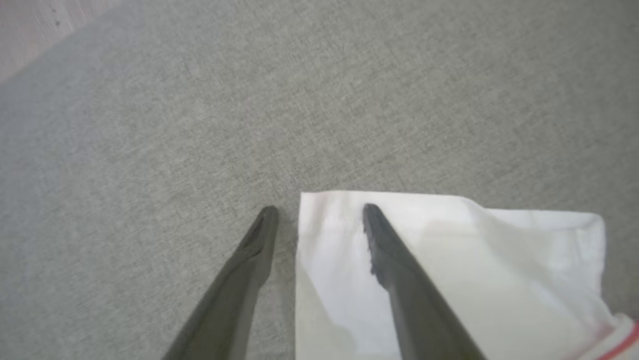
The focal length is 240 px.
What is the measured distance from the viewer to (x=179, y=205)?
104 millimetres

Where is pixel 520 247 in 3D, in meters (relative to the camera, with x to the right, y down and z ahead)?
(0.083, 0.023, 0.098)

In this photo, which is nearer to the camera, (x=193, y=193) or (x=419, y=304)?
(x=419, y=304)

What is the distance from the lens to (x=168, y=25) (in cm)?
11.2

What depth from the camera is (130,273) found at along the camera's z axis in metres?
0.105

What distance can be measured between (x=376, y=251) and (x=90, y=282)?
0.128 meters

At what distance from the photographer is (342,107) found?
4.02 inches

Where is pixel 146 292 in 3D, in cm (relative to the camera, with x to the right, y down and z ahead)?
(-7.6, 4.5, 10.5)

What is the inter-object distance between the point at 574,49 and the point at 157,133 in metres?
0.186

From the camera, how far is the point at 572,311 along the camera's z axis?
0.099 m

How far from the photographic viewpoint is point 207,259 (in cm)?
10.3

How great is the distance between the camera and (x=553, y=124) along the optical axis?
0.320 feet

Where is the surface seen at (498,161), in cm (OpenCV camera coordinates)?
(7.4, -1.2, 9.8)

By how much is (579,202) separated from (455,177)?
5.5 cm

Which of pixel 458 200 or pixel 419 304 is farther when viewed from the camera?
pixel 458 200

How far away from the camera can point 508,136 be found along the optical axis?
0.098 m

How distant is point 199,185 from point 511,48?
14.5cm

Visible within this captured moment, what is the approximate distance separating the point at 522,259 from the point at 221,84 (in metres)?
0.148

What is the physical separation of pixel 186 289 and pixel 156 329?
0.024 m

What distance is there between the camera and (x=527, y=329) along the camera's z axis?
0.326 feet
